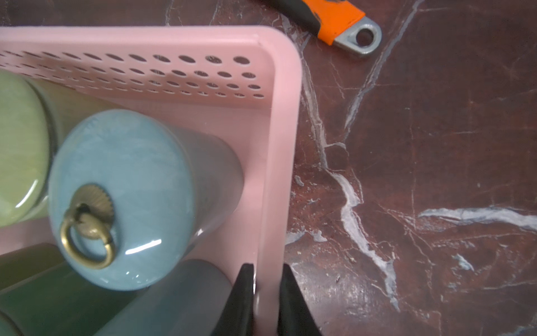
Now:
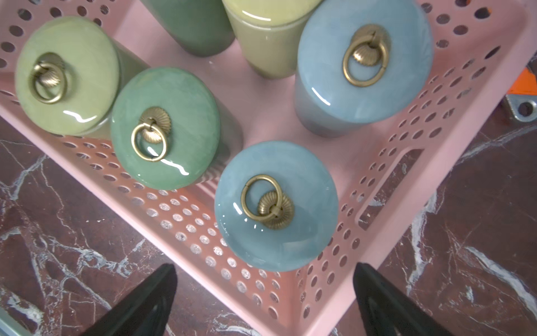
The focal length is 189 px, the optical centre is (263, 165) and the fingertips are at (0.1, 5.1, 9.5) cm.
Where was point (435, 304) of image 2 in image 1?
[435, 300]
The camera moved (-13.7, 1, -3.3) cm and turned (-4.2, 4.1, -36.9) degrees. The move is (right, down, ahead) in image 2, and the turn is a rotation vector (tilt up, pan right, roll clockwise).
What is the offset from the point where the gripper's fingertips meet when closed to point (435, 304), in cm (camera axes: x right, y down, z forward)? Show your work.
Match in image 1: (435, 300)
Lens distortion: small
Without the rotation = (435, 300) rotated by (4.2, -4.1, 36.9) degrees = (306, 339)
Shift in x = 306 - 435 = -129 px
Pixels from centre = 306 - 263 = 43 px
Depth = (focal length · move right - pixels from centre · move ahead) / shift = (189 · (-13.7) - 43 · (-3.3)) / (-129) = (-2589.3 - (-141.9)) / (-129) = -2447.4 / (-129) = 19.0 cm
Right of the camera ≈ 17.3 cm
Down from the camera ≈ 13.1 cm
Offset = (right, down, depth) - fingertips = (17.3, 13.1, 19.0) - (0.1, 5.1, 9.5) = (17.2, 8.0, 9.5) cm
Would the fingertips close on that exact spot? no
